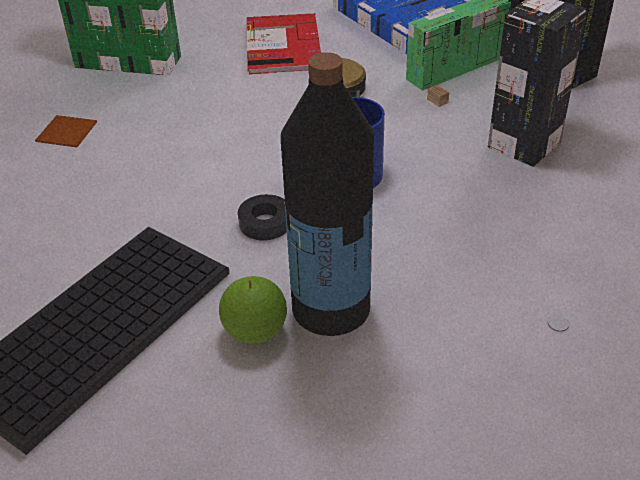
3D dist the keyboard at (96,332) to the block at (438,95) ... 24 in
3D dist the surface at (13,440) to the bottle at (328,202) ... 15 in
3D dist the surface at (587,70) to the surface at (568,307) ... 19 in
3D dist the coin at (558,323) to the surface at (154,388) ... 17 in
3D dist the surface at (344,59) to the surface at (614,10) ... 20 in
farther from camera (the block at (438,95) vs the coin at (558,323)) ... the block
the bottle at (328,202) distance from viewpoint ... 31 in
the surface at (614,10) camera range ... 57 in
